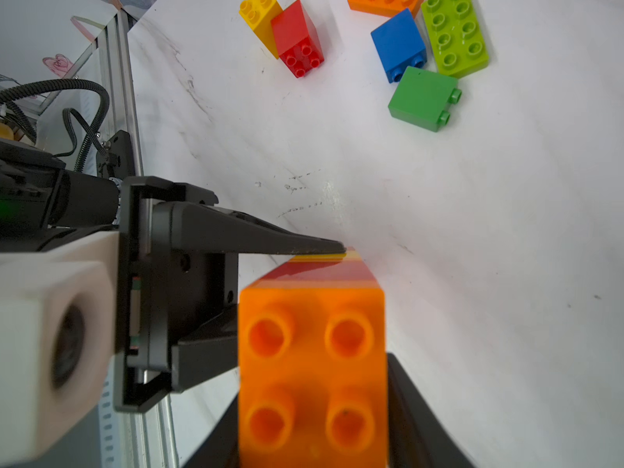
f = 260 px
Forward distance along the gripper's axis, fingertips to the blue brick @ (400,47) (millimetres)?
169 mm.
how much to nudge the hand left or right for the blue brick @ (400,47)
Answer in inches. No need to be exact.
2 in to the right.
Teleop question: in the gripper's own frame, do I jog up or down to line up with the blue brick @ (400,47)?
Up.
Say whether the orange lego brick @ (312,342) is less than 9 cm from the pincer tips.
Yes.
